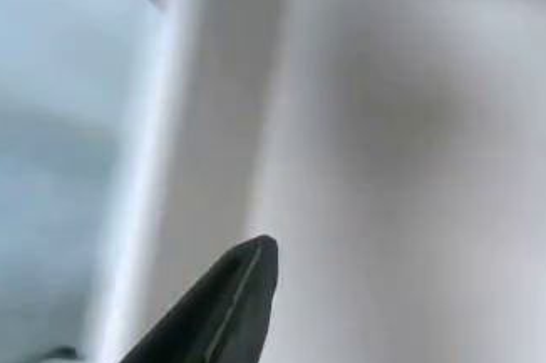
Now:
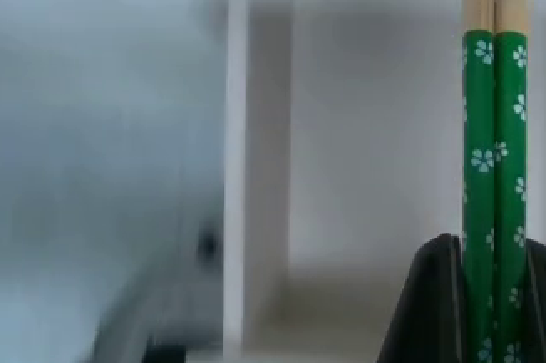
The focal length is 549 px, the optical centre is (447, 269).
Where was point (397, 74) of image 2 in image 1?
[422, 166]
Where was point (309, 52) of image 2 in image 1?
[293, 120]
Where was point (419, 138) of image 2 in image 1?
[444, 263]
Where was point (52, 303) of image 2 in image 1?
out of view
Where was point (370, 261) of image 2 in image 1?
out of view
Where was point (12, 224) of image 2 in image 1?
out of view
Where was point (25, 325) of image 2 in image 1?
out of view
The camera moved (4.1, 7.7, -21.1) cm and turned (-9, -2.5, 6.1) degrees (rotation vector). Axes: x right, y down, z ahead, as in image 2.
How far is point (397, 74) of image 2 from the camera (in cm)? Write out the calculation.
In image 1: (422, 166)
Lens distortion: small
Corrected for the turn = (422, 166) rotated by (9, 2.5, -6.1) degrees = (429, 76)
Parallax in x = 429 − 397 = 32 px
Pixels from centre = 429 − 447 = -18 px
Depth = (focal length × move right − pixels from centre × move ahead) ÷ parallax = (549 × 4.1 − (-18) × (-21.1)) ÷ 32 = (2250.9 − 379.8) ÷ 32 = 1871.1 ÷ 32 = 58.5 cm
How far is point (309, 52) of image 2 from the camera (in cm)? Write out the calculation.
In image 1: (293, 120)
Lens distortion: small
Corrected for the turn = (293, 120) rotated by (9, 2.5, -6.1) degrees = (291, 42)
Parallax in x = 291 − 309 = -18 px
Pixels from centre = 291 − 447 = -156 px
Depth = (focal length × move right − pixels from centre × move ahead) ÷ parallax = (549 × 4.1 − (-156) × (-21.1)) ÷ (-18) = (2250.9 − 3291.6) ÷ (-18) = -1040.7 ÷ (-18) = 57.8 cm
